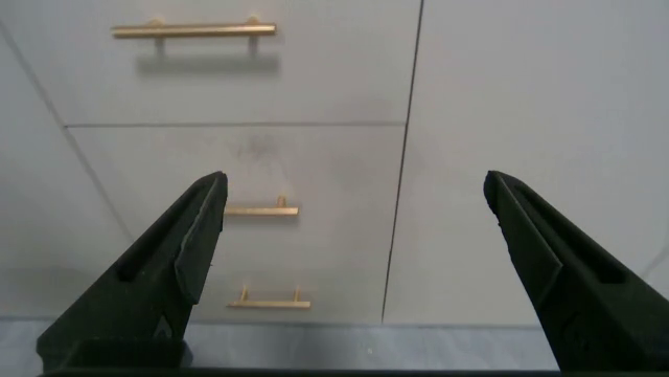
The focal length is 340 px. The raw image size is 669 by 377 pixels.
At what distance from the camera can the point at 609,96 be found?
0.376 m

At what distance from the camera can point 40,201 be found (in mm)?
485

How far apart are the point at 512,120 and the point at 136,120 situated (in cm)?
43.7

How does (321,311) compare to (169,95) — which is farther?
(321,311)

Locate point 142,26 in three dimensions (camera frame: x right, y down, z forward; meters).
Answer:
(-0.173, -0.147, 0.308)

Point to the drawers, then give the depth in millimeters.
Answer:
(240, 89), 368 millimeters

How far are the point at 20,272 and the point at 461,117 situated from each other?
2.575 ft

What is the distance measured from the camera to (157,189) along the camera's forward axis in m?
0.466

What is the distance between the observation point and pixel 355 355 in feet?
2.353

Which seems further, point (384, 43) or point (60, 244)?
point (60, 244)

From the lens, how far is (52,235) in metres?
0.536

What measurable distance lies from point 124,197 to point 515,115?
519 mm

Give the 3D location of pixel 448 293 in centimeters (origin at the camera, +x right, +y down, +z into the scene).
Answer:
(22.0, 20.0, 64.7)

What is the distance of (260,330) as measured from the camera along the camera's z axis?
76.4 centimetres

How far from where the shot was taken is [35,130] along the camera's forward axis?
1.325 ft

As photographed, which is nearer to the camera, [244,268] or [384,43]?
[384,43]

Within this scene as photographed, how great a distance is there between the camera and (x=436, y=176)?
45.2 cm

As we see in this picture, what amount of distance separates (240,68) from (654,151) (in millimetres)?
514
